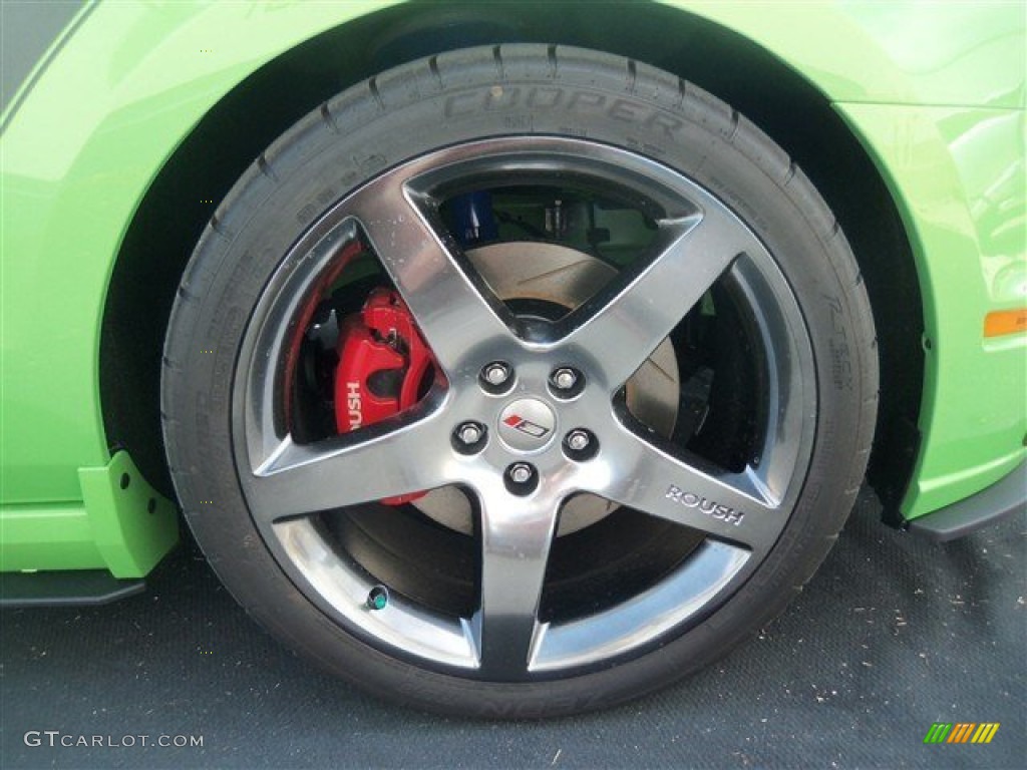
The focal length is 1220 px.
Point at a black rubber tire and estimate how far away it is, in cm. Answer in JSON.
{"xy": [460, 117], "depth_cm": 111.1}
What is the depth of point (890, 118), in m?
1.116
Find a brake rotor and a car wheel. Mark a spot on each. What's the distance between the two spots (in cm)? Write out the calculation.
Brake rotor: at (566, 294), depth ≈ 133.8 cm
Car wheel: at (517, 384), depth ≈ 117.0 cm
Difference across the image ≈ 11.3 cm
Depth difference = 133.8 − 117.0 = 16.8 cm
Distance = √(difference across the image² + depth difference²) = √(11.3² + 16.8²) = 20.2 cm
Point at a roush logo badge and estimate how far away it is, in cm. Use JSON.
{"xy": [704, 505], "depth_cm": 121.4}
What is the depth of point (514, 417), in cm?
118.0
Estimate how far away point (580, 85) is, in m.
1.114
